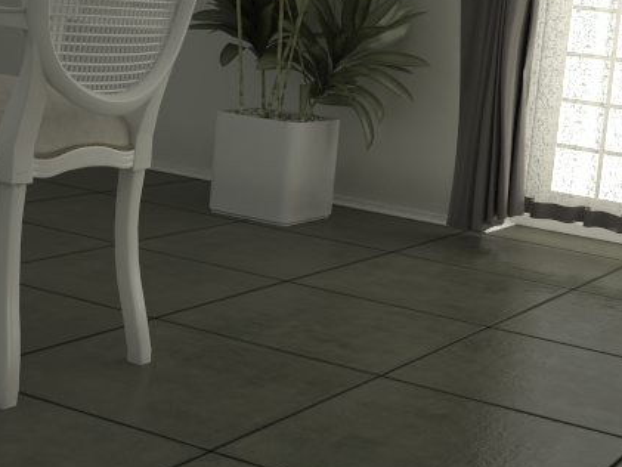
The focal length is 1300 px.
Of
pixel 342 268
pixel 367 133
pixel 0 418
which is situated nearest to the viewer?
pixel 0 418

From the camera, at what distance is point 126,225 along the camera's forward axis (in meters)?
2.71

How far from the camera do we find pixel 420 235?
4.48m

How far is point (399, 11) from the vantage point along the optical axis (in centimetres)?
464

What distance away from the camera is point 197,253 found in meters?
3.89

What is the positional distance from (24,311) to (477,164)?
1733mm

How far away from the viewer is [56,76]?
2.36m

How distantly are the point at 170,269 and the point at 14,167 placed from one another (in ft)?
4.26

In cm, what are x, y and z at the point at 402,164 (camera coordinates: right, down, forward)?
(34, -26, 481)

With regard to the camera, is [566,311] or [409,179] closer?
[566,311]

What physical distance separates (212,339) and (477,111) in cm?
166

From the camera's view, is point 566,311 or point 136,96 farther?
point 566,311

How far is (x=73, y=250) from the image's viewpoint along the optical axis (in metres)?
3.79

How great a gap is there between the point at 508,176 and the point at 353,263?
673mm

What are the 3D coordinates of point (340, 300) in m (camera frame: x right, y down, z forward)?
(0.08, 0.18, 3.47)

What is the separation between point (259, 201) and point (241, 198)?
2.8 inches

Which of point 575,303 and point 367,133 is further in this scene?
point 367,133

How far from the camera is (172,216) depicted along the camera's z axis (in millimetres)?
4428

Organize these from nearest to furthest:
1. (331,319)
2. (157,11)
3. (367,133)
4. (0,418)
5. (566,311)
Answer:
(0,418) → (157,11) → (331,319) → (566,311) → (367,133)

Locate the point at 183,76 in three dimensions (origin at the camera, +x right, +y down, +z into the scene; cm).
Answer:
(-51, -64, 529)

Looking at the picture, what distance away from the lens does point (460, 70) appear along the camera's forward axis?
449 centimetres

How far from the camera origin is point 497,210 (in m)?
4.28

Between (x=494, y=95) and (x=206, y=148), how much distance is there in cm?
146
